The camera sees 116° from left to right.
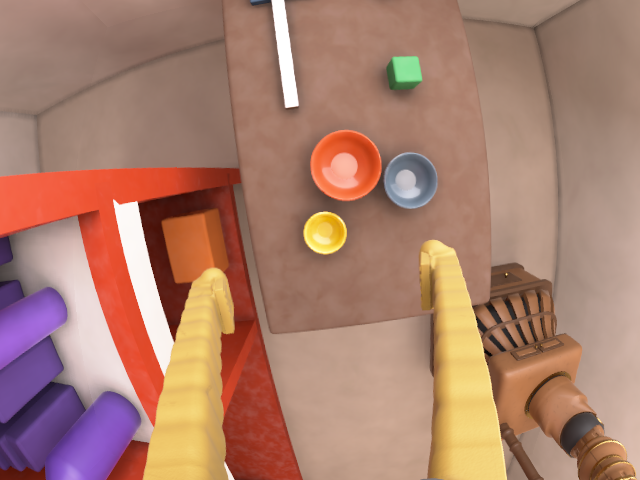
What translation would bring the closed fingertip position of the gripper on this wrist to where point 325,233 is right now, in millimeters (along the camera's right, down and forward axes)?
(8, -42, 361)

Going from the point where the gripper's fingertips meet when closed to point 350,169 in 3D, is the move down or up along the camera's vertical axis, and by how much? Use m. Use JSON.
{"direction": "up", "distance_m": 0.159}

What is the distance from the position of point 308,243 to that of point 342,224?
7.0 centimetres

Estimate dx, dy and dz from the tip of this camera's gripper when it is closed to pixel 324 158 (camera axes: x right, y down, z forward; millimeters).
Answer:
(5, -177, 323)

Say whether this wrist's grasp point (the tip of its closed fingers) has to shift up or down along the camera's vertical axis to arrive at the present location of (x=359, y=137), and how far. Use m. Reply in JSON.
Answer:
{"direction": "up", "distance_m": 0.205}

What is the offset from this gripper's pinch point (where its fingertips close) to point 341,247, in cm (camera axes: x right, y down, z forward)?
(3.9, -1.5, 37.3)

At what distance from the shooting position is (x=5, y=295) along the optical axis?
1.330 feet

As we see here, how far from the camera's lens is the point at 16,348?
0.319 meters

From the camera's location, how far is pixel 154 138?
4.348 ft

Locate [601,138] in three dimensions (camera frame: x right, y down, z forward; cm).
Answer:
(124.2, -44.8, 94.3)

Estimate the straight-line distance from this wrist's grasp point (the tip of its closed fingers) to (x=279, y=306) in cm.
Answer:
42.5

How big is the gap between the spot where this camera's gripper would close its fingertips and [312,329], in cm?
44.3

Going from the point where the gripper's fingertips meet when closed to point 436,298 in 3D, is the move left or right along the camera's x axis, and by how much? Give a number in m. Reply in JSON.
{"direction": "right", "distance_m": 0.054}

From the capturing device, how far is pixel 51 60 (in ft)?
2.731

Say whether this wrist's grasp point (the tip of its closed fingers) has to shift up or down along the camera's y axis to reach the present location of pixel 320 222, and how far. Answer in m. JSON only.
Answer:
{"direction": "up", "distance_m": 0.063}

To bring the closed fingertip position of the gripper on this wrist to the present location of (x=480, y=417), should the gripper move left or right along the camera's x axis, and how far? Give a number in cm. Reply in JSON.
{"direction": "right", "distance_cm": 3.9}

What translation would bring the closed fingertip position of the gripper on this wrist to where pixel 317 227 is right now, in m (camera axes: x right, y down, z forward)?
(-0.008, -0.053, 0.358)

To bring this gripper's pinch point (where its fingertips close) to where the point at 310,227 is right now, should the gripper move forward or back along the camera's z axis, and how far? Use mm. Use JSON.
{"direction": "forward", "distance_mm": 350}

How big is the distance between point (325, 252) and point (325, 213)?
0.071m

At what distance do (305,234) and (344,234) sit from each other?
70 millimetres
